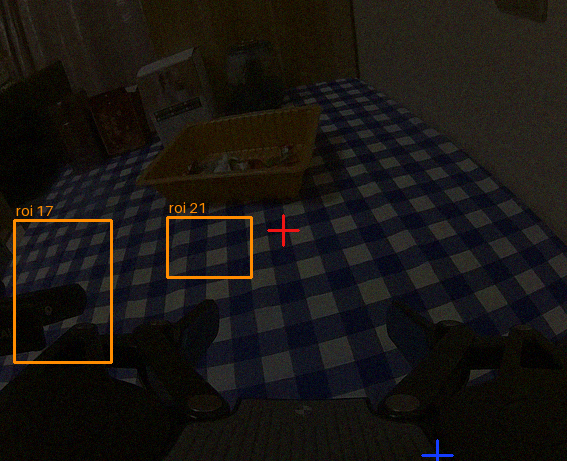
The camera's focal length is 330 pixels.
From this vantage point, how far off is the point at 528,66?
28.7 centimeters
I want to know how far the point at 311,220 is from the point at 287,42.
56.9 centimeters
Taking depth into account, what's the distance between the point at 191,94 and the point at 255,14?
26.7 centimeters
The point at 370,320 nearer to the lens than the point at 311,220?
yes
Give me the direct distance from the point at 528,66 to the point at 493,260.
23.9 centimeters
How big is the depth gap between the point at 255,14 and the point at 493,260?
38.1 centimeters
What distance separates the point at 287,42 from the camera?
76.6 centimeters
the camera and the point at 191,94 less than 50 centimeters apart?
no
